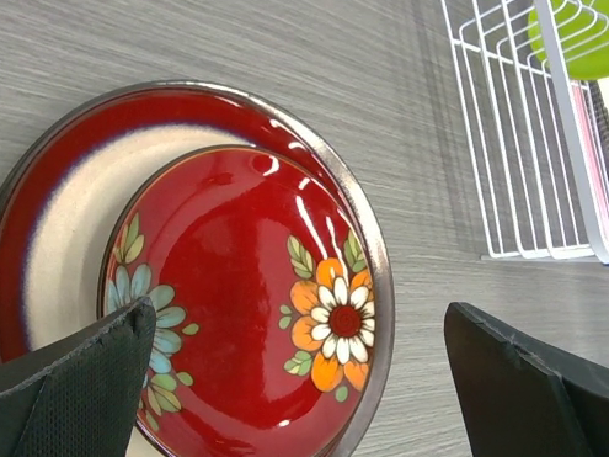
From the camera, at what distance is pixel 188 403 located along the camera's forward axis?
206 mm

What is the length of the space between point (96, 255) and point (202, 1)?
18.3cm

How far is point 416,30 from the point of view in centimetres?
43.8

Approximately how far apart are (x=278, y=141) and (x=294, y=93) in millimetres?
79

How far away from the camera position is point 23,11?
0.800ft

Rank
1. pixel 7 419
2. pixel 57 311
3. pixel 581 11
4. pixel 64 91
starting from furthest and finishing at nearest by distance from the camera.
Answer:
pixel 581 11 → pixel 64 91 → pixel 57 311 → pixel 7 419

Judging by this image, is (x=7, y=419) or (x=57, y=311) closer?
(x=7, y=419)

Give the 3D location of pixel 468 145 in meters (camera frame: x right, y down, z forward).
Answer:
(0.151, -0.076, 0.446)

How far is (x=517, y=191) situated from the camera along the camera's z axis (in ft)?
1.570

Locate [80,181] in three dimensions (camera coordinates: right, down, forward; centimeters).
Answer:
(-9.4, -1.9, 20.5)

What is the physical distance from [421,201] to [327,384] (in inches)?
7.49

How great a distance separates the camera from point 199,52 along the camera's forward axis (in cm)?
29.8

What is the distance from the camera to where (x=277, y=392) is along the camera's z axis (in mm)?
234

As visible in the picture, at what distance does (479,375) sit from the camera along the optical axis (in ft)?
0.388

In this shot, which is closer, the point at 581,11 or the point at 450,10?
the point at 450,10

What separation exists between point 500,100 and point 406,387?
1.053 feet

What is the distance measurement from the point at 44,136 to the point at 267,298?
0.123m

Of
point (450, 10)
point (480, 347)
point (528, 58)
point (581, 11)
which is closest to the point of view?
point (480, 347)

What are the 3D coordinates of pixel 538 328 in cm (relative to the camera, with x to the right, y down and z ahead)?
(22.3, 9.5, 44.9)

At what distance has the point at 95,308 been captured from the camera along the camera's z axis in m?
0.209

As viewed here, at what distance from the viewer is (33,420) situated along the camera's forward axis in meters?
0.081

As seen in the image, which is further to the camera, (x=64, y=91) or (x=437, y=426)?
(x=437, y=426)

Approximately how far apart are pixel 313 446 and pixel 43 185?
0.170 meters
